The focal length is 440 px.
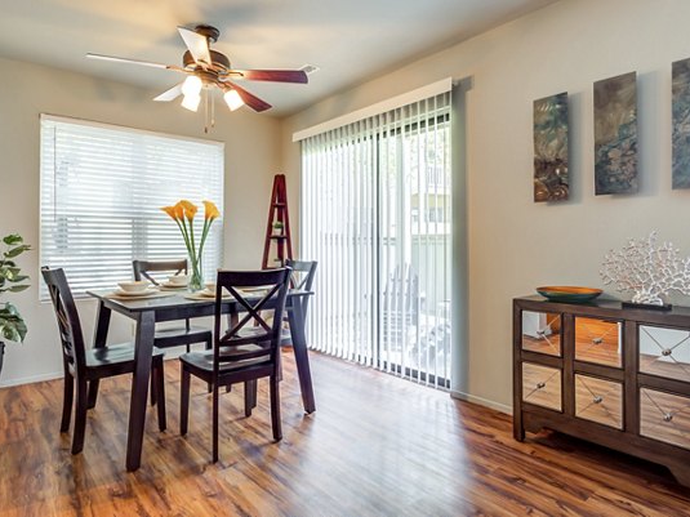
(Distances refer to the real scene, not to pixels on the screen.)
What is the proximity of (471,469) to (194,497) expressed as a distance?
50.7 inches

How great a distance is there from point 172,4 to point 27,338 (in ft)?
9.18

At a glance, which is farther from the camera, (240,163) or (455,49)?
(240,163)

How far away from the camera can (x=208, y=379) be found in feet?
7.69

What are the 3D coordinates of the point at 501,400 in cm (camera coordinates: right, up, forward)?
(103, -94, 288)

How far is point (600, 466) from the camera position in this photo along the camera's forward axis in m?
2.15

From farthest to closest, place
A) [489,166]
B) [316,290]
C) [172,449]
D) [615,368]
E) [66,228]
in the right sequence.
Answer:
[316,290] → [66,228] → [489,166] → [172,449] → [615,368]

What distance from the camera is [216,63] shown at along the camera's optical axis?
2.68 meters

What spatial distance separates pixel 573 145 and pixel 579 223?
1.51 ft

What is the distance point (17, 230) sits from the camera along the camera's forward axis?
139 inches

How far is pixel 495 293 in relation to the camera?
2.91 meters

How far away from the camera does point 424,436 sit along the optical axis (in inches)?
98.9

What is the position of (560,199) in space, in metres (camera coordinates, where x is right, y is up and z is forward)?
(1.26, 0.35, 2.54)

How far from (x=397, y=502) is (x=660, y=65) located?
2433 mm

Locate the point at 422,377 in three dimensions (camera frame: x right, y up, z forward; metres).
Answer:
(0.60, -0.92, 3.40)

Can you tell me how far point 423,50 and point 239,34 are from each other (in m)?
1.32

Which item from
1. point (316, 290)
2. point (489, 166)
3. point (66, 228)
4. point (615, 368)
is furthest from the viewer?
point (316, 290)

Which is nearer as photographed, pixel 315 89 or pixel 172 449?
pixel 172 449

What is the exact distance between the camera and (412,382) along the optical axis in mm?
3452

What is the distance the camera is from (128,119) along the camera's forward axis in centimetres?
402

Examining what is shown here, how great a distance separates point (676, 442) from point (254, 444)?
2.02m

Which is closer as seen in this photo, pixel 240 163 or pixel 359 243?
pixel 359 243

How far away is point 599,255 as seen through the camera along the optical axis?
2.40 m
